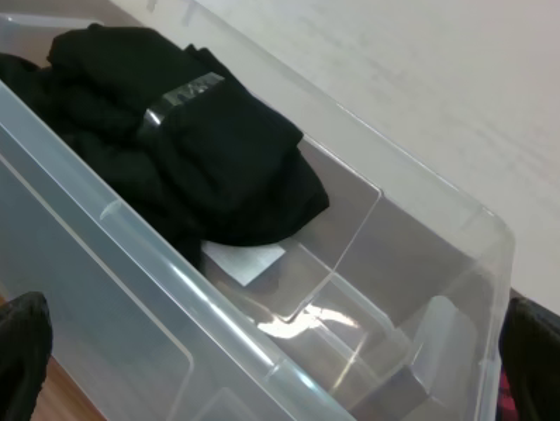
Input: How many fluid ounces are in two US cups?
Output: 16 fluid ounces
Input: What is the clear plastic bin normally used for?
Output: Storing things
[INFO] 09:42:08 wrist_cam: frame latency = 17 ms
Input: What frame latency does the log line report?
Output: 17 ms
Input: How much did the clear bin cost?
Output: I can't tell its price from the photo.
Input: Is the gripper to the left of the white label at (244,261) in the image? Return a boolean.
Output: False
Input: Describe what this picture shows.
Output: A clear plastic bin holds a bundle of black fabric and a small white piece, with dark gripper fingers at the edges of the view.
